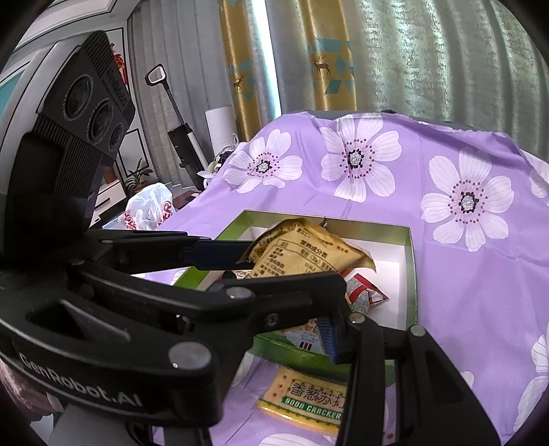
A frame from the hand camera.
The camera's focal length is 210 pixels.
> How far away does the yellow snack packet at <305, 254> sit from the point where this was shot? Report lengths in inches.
~3.6 in.
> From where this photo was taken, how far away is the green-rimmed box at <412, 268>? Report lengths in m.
~0.200 m.
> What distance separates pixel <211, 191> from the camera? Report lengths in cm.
~57.8 cm.
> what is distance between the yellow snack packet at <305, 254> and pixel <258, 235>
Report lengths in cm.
~29.0 cm.
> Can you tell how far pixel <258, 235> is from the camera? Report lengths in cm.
~37.7 cm.
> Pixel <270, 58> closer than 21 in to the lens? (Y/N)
N.
